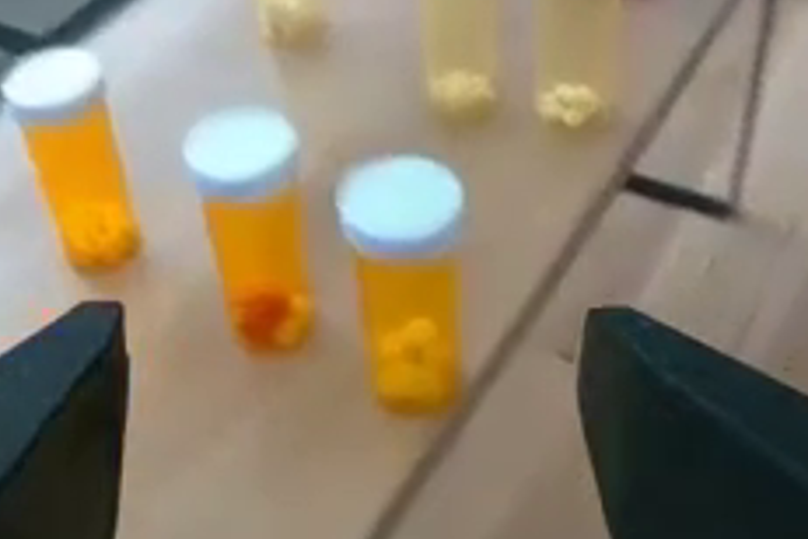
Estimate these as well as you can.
Prompt: How wide should I open the fingers to get around the white cap located at (400, 201)? Reply in plain English.
Response: Around 2.6 centimeters, I'd say.

